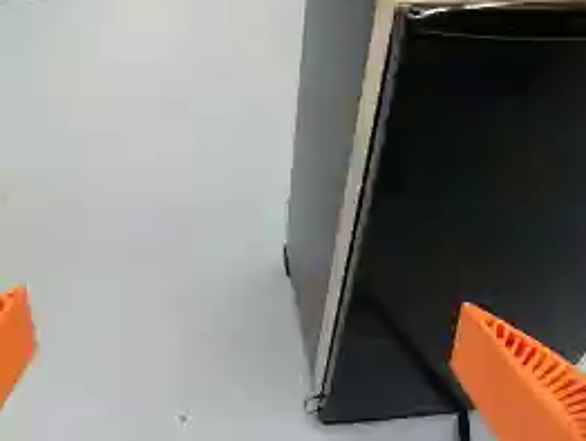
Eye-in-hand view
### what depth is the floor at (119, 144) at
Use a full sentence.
Relative to the camera, the floor at (119, 144) sits at a depth of 1602 mm.

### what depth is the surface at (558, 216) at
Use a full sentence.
Relative to the camera, the surface at (558, 216) sits at a depth of 706 mm.

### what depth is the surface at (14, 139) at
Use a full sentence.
Relative to the camera, the surface at (14, 139) sits at a depth of 1577 mm.

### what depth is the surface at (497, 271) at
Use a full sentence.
Relative to the camera, the surface at (497, 271) sits at a depth of 770 mm.

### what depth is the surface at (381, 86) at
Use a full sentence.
Relative to the camera, the surface at (381, 86) sits at a depth of 565 mm.

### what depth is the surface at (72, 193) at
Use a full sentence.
Relative to the camera, the surface at (72, 193) sits at a depth of 1419 mm.

